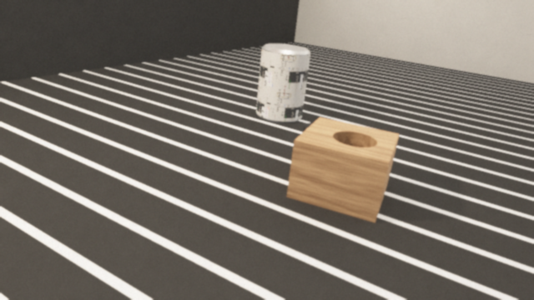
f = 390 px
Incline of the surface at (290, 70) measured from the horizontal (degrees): 90
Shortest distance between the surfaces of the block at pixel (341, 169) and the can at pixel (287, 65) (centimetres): 14.8
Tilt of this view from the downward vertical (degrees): 67
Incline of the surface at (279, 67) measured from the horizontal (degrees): 90
